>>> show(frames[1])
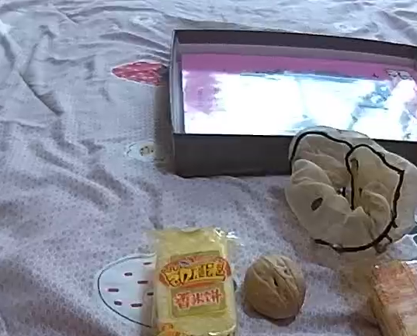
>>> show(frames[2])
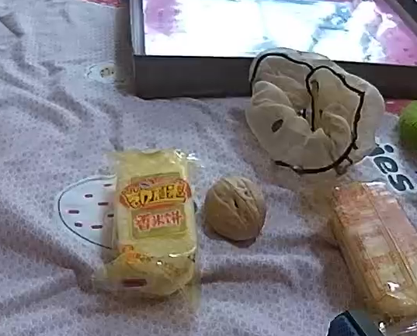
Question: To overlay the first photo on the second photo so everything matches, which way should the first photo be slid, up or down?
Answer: Up.

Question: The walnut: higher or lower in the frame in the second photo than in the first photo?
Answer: Higher.

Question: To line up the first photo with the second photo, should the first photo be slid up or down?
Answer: Up.

